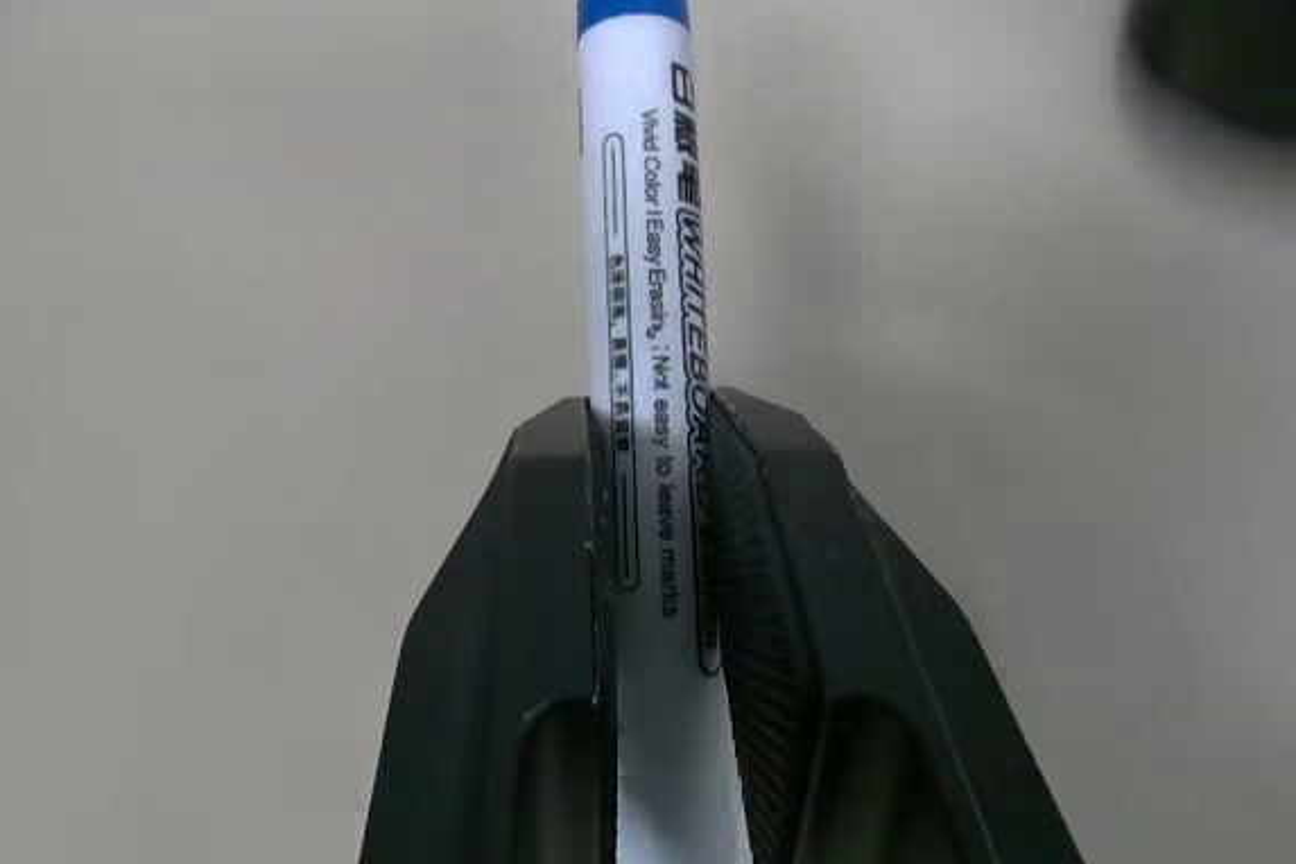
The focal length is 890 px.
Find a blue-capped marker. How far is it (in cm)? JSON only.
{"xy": [641, 252], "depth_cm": 9.0}
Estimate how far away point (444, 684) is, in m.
0.061
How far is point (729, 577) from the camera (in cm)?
7.9
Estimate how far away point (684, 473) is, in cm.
8.7
